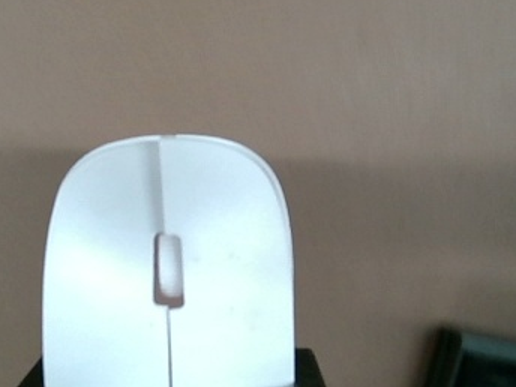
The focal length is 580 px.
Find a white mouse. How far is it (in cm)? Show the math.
Position in the image: (168, 293)
Endpoints: (44, 333), (293, 333)
Apparent size = 293 - 44 = 249 px
Actual size ~ 5.9 cm
Distance from the camera = focal length * actual size / apparent size = 580 * 5.9 / 249 = 13.7 cm
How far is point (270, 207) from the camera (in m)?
0.137
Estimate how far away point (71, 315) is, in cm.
13.8
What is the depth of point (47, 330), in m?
0.138
